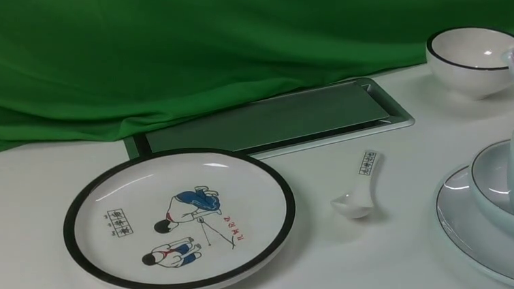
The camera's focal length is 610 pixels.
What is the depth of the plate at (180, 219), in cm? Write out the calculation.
Physical size ~ 18.7 cm
Edges: (64, 237), (295, 208)
Size in the image = sqrt((295 - 64)**2 + (237 - 208)**2) = 233 px
Distance from the camera = focal length * physical size / size in the image = 610 * 18.7 / 233 = 49.0 cm
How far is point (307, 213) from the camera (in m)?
0.550
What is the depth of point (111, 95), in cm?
65.0
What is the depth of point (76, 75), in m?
0.625
